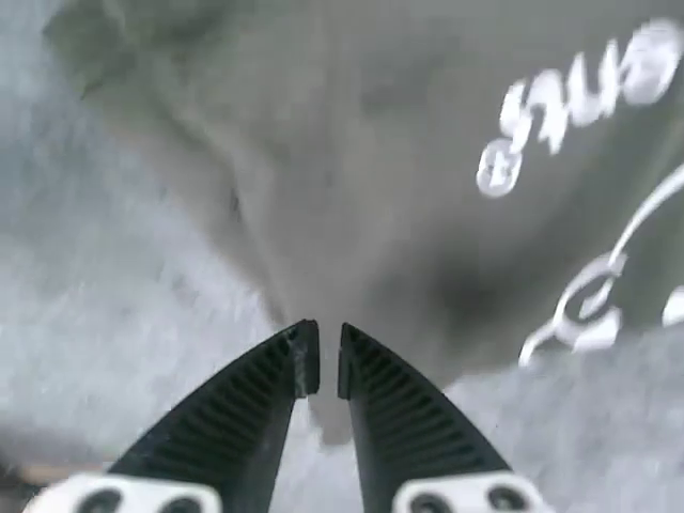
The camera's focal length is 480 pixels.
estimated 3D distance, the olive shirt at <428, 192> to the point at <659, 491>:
0.197m.
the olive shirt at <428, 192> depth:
0.173m.
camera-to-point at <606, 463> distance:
0.229m.
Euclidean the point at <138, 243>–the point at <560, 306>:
0.166m.
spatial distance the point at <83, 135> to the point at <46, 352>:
0.097m.
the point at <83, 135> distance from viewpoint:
0.165m.
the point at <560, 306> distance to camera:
0.193m.
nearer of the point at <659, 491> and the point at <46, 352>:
The point at <46, 352>.
